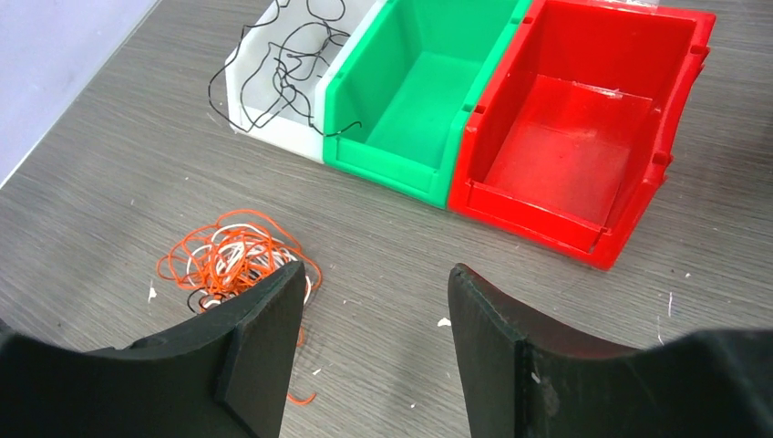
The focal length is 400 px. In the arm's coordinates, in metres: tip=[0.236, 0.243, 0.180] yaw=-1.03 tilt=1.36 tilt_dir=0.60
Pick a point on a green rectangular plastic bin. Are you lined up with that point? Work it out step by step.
Green rectangular plastic bin: at (407, 86)
Going straight down, the gripper lands at: (436, 349)
Gap right in the picture ≈ -0.010 m
Gap up in the picture ≈ 0.257 m
Picture right, in the arm's axes = (cos(yaw), sin(yaw)) = (cos(-1.03), sin(-1.03)) = (0.515, -0.857)
Picture up, in the arm's axes = (-sin(yaw), cos(yaw)) = (0.857, 0.515)
Move = gap right · picture right + gap up · picture up = -0.010 · (0.515, -0.857) + 0.257 · (0.857, 0.515) = (0.215, 0.141) m
Goal = tip + move = (0.236, 0.243) + (0.215, 0.141) = (0.451, 0.384) m
Length of the move = √(0.215² + 0.141²) = 0.257 m
Lined up (within 0.02 m)? 0.257 ≥ 0.02, so no
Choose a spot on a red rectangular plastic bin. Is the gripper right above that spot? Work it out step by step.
Red rectangular plastic bin: at (564, 159)
Going straight down, the gripper lands at: (436, 349)
Gap right in the picture ≈ 0.118 m
Gap up in the picture ≈ 0.146 m
Picture right, in the arm's axes = (cos(yaw), sin(yaw)) = (cos(-1.03), sin(-1.03)) = (0.515, -0.857)
Picture up, in the arm's axes = (-sin(yaw), cos(yaw)) = (0.857, 0.515)
Move = gap right · picture right + gap up · picture up = 0.118 · (0.515, -0.857) + 0.146 · (0.857, 0.515) = (0.186, -0.026) m
Goal = tip + move = (0.236, 0.243) + (0.186, -0.026) = (0.422, 0.217) m
Length of the move = √(0.186² + (-0.026)²) = 0.188 m
Lined up (within 0.02 m)? 0.188 ≥ 0.02, so no
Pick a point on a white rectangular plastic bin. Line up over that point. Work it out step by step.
White rectangular plastic bin: at (285, 131)
Going straight down, the gripper lands at: (436, 349)
Gap right in the picture ≈ -0.120 m
Gap up in the picture ≈ 0.192 m
Picture right, in the arm's axes = (cos(yaw), sin(yaw)) = (cos(-1.03), sin(-1.03)) = (0.515, -0.857)
Picture up, in the arm's axes = (-sin(yaw), cos(yaw)) = (0.857, 0.515)
Move = gap right · picture right + gap up · picture up = -0.120 · (0.515, -0.857) + 0.192 · (0.857, 0.515) = (0.103, 0.202) m
Goal = tip + move = (0.236, 0.243) + (0.103, 0.202) = (0.339, 0.445) m
Length of the move = √(0.103² + 0.202²) = 0.227 m
Lined up before the move (within 0.02 m)? 0.227 ≥ 0.02, so no
